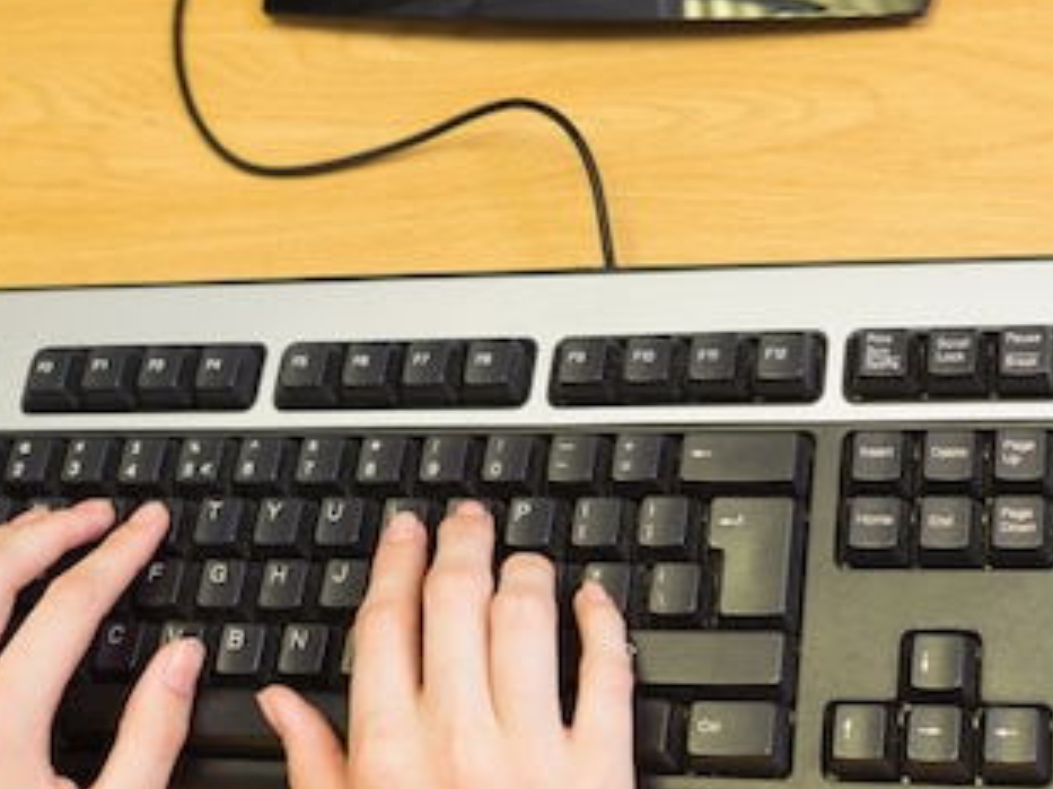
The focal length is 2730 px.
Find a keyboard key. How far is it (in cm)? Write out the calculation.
Position in the image: (716, 662)
Opposite edges: (638, 658), (790, 665)
Size in pixels = √((790 - 638)² + (665 - 658)²) = 152 px
Real size ≈ 4.4 cm
Depth = focal length × real size / size in pixels = 2730 × 4.4 / 152 = 79.0 cm
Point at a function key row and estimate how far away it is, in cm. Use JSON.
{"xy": [516, 367], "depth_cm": 84.7}
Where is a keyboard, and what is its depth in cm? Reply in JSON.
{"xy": [770, 523], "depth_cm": 80.4}
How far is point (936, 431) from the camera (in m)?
0.806
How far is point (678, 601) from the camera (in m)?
0.798
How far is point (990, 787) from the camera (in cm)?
76.4
